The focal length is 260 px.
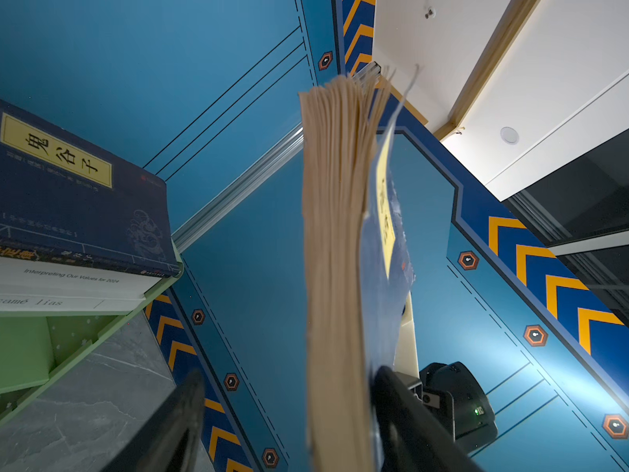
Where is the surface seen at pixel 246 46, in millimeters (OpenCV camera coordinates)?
(-129, -332, 479)

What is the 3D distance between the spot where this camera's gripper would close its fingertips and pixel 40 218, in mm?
234

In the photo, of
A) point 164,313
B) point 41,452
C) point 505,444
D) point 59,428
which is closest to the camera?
point 41,452

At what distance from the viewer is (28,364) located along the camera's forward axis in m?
0.319

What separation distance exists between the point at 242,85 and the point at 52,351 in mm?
543

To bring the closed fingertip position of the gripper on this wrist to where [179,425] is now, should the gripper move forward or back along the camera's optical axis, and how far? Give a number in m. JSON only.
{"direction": "back", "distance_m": 0.027}

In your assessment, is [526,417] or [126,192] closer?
[126,192]

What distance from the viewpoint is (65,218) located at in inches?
8.17

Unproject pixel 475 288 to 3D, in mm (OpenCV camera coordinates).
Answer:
(378, 117, 669)

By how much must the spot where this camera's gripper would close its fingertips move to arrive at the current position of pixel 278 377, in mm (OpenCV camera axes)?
(-89, 303, 612)

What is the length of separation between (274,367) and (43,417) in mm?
462

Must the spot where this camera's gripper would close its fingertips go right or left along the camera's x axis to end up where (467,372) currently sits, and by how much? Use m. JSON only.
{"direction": "right", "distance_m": 0.171}

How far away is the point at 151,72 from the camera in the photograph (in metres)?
0.403

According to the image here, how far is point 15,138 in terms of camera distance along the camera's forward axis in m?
0.197

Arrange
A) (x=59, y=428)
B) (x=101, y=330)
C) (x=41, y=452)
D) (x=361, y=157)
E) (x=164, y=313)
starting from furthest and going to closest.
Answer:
(x=164, y=313) > (x=59, y=428) > (x=41, y=452) > (x=101, y=330) > (x=361, y=157)

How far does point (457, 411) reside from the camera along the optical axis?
10.99 inches

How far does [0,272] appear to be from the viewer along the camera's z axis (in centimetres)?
18.5

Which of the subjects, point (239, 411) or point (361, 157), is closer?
point (361, 157)

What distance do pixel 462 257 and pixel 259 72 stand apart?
0.619 meters

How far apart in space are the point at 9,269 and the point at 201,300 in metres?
0.614

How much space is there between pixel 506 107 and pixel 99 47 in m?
2.261

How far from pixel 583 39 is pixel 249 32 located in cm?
167.0

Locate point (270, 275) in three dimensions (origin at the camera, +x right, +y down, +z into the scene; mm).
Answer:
(-130, 107, 754)

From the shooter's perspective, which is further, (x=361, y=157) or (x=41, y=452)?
(x=41, y=452)

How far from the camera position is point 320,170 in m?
0.095

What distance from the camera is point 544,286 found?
25.61 inches

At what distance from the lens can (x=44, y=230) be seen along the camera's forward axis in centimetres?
18.7
